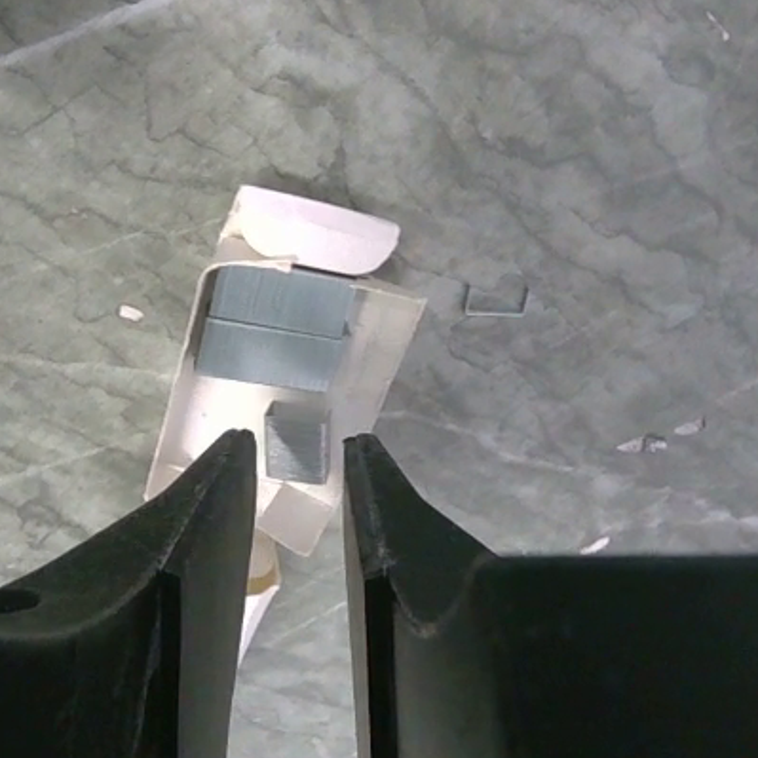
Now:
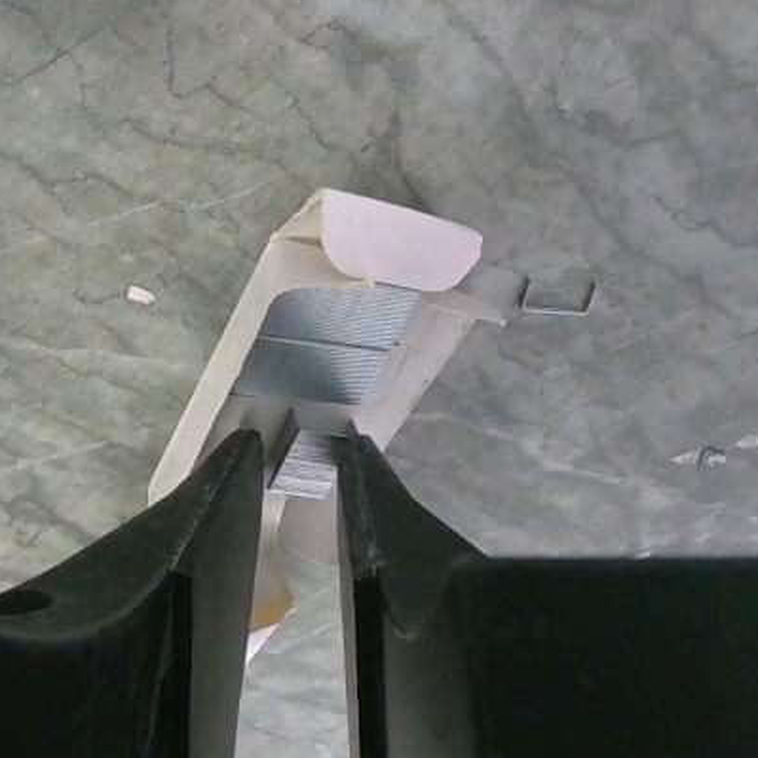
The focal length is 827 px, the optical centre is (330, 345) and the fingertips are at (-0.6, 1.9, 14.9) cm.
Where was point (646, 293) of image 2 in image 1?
[575, 294]
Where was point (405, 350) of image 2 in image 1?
[362, 346]
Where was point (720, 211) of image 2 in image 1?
[633, 219]
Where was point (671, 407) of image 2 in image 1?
[610, 398]
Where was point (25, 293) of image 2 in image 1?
[31, 315]
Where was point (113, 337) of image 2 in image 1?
[108, 351]
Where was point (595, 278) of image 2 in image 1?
[528, 283]
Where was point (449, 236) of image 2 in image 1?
[366, 227]
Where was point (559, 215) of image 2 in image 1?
[490, 229]
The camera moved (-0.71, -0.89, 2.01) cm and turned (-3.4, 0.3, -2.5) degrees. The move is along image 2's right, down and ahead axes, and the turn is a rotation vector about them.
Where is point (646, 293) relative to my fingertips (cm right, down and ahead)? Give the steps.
Match in image 1: (575, 294)
Lens distortion: small
With the camera's turn undone = (575, 294) rotated by (3.4, -0.3, 2.5) degrees = (575, 255)
Shift in x = 575 − 646 = -71 px
Pixels from centre = 575 − 330 = 245 px
Depth = (focal length × move right − pixels from centre × move ahead) ÷ shift = (827 × (-0.71) − 245 × 2.01) ÷ (-71) = (-587.17 − 492.45) ÷ (-71) = -1079.62 ÷ (-71) = 15.2 cm
Right of the camera = (x − centre x) × depth ÷ focal length = (646 − 330) × 15.2 ÷ 827 = 5.8 cm
Down from the camera = (y − centre y) × depth ÷ focal length = (293 − 345) × 15.2 ÷ 827 = -1.0 cm
Offset = (right, down, depth) − fingertips = (5.8, -1.0, 15.2) − (-0.6, 1.9, 14.9) = (6.4, -2.9, 0.3) cm
Is that point where the fingertips would close? no
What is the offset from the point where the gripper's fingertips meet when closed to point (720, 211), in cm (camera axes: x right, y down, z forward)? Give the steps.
Match in image 1: (633, 219)
Lens distortion: small
With the camera's turn undone = (633, 219) rotated by (3.4, -0.3, 2.5) degrees = (638, 182)
Shift in x = 638 − 720 = -82 px
Pixels from centre = 638 − 330 = 308 px
Depth = (focal length × move right − pixels from centre × move ahead) ÷ shift = (827 × (-0.71) − 308 × 2.01) ÷ (-82) = (-587.17 − 619.08) ÷ (-82) = -1206.25 ÷ (-82) = 14.7 cm
Right of the camera = (x − centre x) × depth ÷ focal length = (720 − 330) × 14.7 ÷ 827 = 6.9 cm
Down from the camera = (y − centre y) × depth ÷ focal length = (211 − 345) × 14.7 ÷ 827 = -2.4 cm
Offset = (right, down, depth) − fingertips = (6.9, -2.4, 14.7) − (-0.6, 1.9, 14.9) = (7.5, -4.3, -0.2) cm
Is that point where the fingertips would close? no
